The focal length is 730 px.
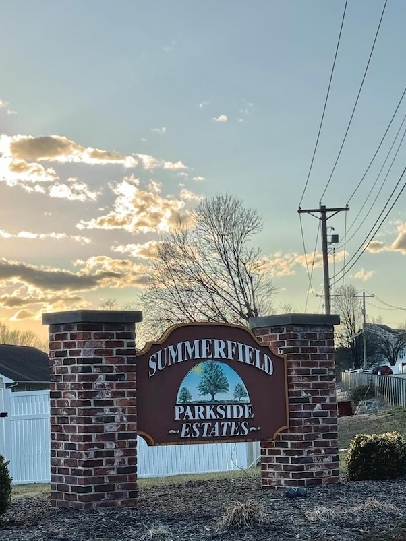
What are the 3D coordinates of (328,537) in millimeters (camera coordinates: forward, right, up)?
(6388, 1098, -2344)

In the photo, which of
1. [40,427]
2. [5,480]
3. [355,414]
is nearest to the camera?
[5,480]

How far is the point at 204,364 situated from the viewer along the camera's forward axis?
898cm

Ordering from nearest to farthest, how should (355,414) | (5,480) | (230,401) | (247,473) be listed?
(5,480), (230,401), (247,473), (355,414)

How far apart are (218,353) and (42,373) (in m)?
25.0

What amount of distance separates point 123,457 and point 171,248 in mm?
24776

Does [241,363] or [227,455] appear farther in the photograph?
[227,455]

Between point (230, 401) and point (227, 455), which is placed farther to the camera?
point (227, 455)

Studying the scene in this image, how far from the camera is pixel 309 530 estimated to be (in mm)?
6580

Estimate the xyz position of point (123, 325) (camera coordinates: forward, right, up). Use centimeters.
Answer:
(831, -91, -63)

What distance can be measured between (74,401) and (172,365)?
130 cm

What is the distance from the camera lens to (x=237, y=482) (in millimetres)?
10122

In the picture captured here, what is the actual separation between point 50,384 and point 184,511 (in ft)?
7.13

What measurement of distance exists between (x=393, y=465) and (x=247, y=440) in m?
2.03

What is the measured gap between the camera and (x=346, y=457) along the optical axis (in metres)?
10.1

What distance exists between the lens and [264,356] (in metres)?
9.41

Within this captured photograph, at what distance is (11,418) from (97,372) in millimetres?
7544

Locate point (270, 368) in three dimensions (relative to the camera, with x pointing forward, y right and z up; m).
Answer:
(9.43, 0.88, -1.27)

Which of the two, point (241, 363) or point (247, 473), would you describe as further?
point (247, 473)

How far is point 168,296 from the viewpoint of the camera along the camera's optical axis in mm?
32811

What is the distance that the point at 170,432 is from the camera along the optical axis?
28.6 feet

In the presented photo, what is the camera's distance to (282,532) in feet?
21.2

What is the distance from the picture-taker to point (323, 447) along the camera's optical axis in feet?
31.1
